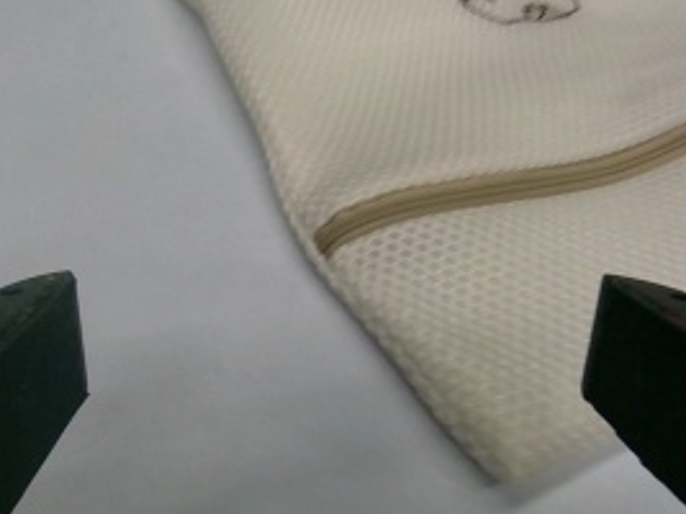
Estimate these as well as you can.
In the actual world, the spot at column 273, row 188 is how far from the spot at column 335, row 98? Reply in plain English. The spot at column 273, row 188 and the spot at column 335, row 98 sit about 0.050 m from each other.
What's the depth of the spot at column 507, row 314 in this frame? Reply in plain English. The range from the camera to the spot at column 507, row 314 is 0.163 m.
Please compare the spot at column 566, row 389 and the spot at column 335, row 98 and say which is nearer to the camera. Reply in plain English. When the spot at column 566, row 389 and the spot at column 335, row 98 are compared by distance to the camera, the closer is the spot at column 566, row 389.
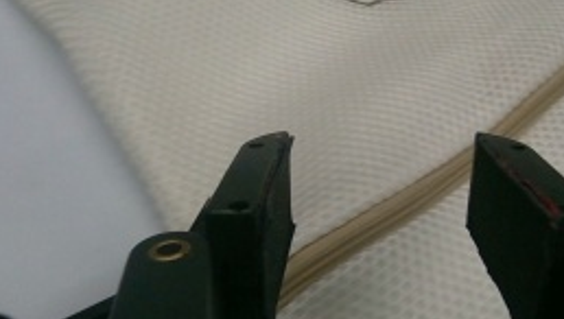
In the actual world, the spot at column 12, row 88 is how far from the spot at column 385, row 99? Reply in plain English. The spot at column 12, row 88 and the spot at column 385, row 99 sit about 0.144 m from each other.
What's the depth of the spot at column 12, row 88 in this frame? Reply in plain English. The range from the camera to the spot at column 12, row 88 is 0.192 m.
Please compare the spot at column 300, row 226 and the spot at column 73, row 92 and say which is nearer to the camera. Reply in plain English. When the spot at column 300, row 226 and the spot at column 73, row 92 are compared by distance to the camera, the closer is the spot at column 300, row 226.
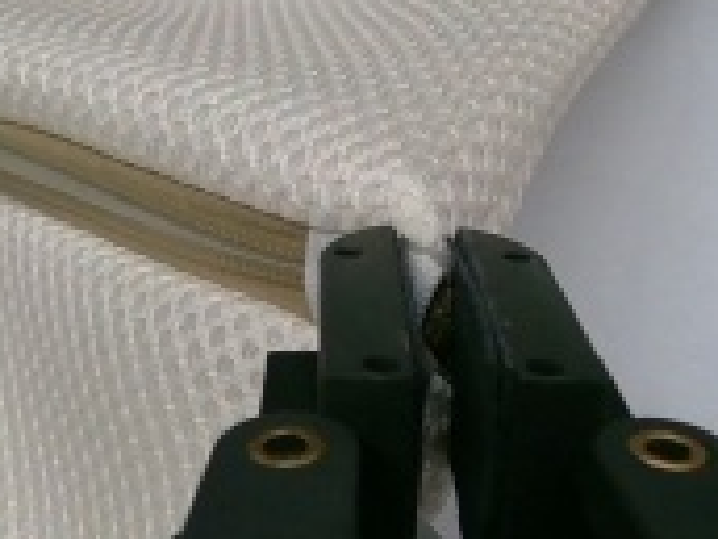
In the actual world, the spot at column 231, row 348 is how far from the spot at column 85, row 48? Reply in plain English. The spot at column 231, row 348 and the spot at column 85, row 48 sit about 0.063 m from each other.
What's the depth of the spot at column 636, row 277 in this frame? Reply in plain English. The range from the camera to the spot at column 636, row 277 is 0.174 m.
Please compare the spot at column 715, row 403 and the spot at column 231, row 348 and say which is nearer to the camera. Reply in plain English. When the spot at column 715, row 403 and the spot at column 231, row 348 are compared by distance to the camera, the closer is the spot at column 231, row 348.
